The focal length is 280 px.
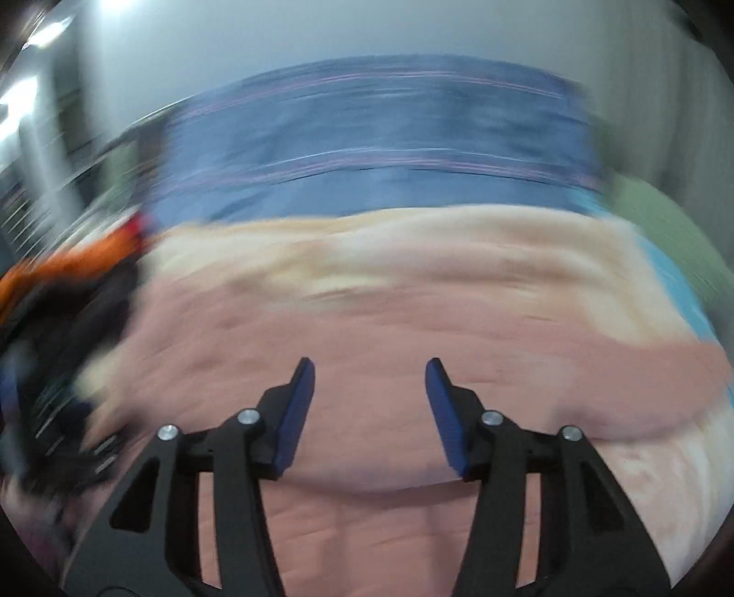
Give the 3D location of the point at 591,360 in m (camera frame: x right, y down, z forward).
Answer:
(0.232, 0.067, 0.217)

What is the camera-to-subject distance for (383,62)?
68.6 cm

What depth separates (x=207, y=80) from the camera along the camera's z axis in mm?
781

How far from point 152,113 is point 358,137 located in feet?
3.354

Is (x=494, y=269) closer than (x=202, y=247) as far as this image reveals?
Yes

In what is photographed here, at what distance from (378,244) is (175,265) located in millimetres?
428

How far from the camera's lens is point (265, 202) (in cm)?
72.8

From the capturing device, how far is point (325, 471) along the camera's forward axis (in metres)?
0.172

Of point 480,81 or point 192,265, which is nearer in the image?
point 192,265

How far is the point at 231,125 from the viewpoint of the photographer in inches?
30.35

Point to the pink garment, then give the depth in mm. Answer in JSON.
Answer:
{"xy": [367, 331], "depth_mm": 264}

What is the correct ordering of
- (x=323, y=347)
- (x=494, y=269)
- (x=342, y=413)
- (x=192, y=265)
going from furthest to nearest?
(x=192, y=265) > (x=494, y=269) > (x=323, y=347) > (x=342, y=413)

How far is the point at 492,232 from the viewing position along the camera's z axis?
411mm

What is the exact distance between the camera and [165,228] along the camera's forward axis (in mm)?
715

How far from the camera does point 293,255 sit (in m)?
0.440

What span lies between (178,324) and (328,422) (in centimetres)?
21.1

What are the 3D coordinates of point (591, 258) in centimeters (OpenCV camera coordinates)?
(39.8, -6.3, 38.1)

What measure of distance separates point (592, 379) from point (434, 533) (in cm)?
20.7
